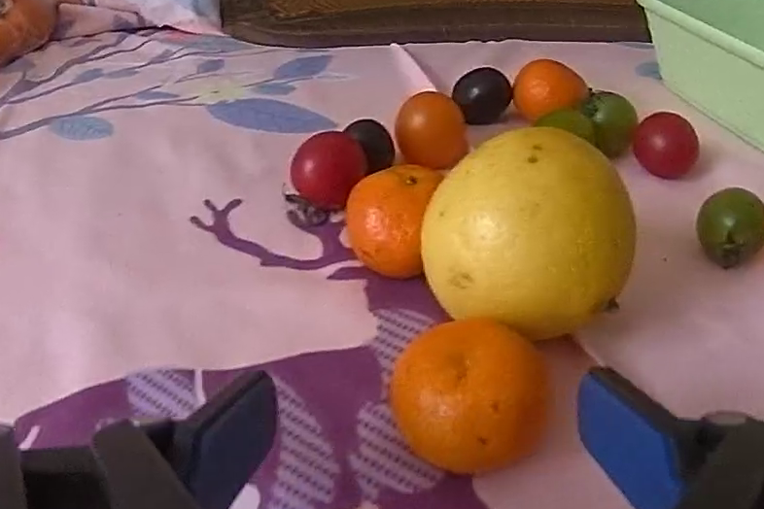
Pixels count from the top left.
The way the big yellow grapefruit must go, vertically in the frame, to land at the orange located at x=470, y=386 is down.
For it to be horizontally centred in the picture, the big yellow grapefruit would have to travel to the left.
